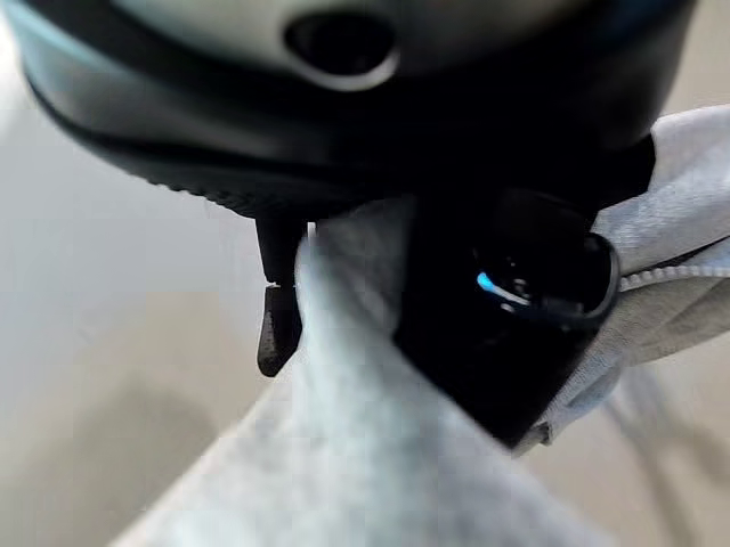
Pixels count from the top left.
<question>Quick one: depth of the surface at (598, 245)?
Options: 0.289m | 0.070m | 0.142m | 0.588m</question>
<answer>0.070m</answer>
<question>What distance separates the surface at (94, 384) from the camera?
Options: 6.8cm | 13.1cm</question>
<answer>13.1cm</answer>
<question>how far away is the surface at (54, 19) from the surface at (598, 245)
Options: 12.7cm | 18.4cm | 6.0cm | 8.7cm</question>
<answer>8.7cm</answer>
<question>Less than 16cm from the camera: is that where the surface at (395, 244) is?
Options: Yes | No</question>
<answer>Yes</answer>
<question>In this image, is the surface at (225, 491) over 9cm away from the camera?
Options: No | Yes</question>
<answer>No</answer>
